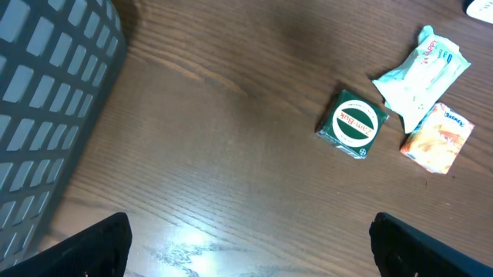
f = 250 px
Along the gripper's pointing direction, how far is the fingertip plane from the grey basket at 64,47?
Approximately 137 millimetres
The gripper must shift which way to line up with the teal packet, left or right?
Right
Is the snack bag at 411,87 to your left, gripper-wise?
No
How far in front of the tool tip does the teal packet sit along the gripper's axis, ignoring sideways offset?
Approximately 201 millimetres
